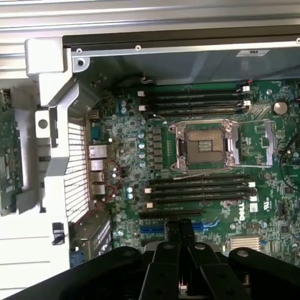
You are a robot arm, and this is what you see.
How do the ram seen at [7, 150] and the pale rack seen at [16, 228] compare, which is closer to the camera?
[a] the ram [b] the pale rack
a

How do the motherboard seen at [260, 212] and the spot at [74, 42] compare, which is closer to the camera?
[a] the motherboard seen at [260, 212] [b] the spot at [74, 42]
b

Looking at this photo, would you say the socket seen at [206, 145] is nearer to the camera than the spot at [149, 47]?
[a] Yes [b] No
b

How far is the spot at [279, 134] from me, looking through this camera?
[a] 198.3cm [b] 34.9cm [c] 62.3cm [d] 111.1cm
b

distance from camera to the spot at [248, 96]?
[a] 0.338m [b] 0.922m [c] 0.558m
a

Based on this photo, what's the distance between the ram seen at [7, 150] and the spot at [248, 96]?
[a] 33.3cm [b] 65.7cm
a

